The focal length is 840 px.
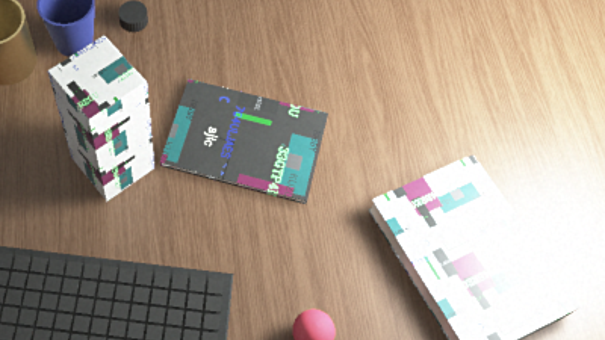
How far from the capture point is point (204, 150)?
3.159 ft

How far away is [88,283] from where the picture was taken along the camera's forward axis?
2.855 ft

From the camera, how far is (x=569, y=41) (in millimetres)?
1100

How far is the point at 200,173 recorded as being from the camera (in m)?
0.950

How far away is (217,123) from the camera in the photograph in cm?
98.0

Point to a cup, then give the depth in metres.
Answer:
[67, 9], 0.997 metres

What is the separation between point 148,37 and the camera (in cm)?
103.4

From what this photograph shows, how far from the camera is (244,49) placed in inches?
41.01

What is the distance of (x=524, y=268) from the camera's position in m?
0.926

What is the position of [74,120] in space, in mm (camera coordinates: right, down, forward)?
(-227, -49, 811)

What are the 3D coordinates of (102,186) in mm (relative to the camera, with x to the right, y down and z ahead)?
(-220, 19, 901)
